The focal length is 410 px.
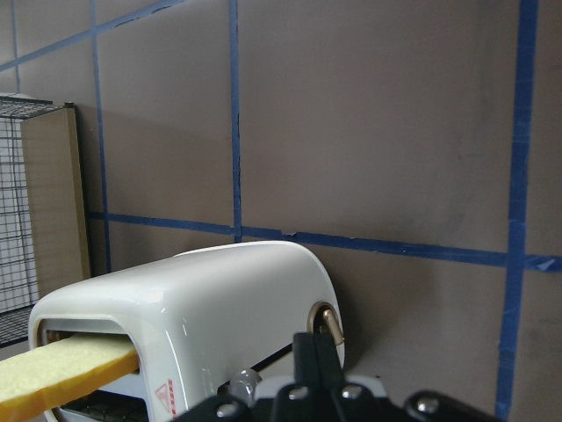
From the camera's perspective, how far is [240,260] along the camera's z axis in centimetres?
29.9

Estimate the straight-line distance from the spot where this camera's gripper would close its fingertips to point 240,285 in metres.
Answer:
0.12

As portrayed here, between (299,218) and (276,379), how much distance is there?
0.20 meters

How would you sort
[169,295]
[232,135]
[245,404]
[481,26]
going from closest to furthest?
[245,404]
[169,295]
[481,26]
[232,135]

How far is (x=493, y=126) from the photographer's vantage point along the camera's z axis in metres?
0.26

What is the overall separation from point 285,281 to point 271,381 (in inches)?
4.95

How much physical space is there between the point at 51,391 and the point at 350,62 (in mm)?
298

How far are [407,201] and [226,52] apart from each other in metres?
0.22

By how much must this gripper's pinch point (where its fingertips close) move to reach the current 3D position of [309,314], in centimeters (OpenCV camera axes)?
(0.6, 1.7, 13.7)

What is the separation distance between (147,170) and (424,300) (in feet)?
1.13

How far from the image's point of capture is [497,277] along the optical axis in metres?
0.27

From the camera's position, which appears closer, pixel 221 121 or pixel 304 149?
pixel 304 149

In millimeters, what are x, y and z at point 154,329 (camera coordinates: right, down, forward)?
(-76, 70, 234)

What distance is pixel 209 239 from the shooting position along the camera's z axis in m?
0.43

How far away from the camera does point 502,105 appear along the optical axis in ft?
0.85

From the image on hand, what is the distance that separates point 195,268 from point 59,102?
41.1 cm

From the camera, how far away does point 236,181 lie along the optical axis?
0.40 metres

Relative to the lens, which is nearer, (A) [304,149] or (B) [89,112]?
(A) [304,149]

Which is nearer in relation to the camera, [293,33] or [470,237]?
[470,237]

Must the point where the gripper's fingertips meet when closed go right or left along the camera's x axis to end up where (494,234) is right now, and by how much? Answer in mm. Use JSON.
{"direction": "right", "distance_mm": 129}

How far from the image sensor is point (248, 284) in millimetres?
271

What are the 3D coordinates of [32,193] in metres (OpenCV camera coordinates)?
(-0.397, -0.023, 0.634)

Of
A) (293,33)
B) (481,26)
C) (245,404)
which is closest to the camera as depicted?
(245,404)

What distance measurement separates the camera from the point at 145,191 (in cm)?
49.4

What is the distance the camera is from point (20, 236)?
0.67 m

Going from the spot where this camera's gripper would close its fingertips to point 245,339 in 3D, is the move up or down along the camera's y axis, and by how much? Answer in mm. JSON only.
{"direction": "down", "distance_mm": 21}

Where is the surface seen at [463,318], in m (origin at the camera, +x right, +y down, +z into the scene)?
(0.127, 0.079, 0.290)
